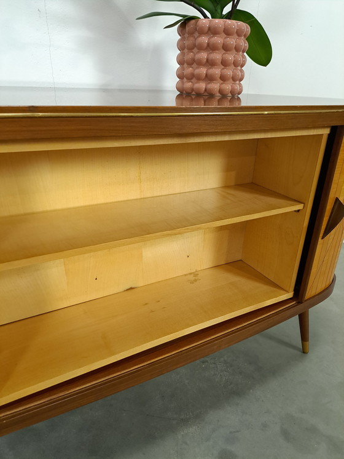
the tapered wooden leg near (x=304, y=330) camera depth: 132.4 centimeters
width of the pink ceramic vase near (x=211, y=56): 14.7 centimeters
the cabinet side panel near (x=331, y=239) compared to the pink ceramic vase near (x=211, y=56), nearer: the pink ceramic vase
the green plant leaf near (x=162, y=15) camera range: 96.3 centimeters
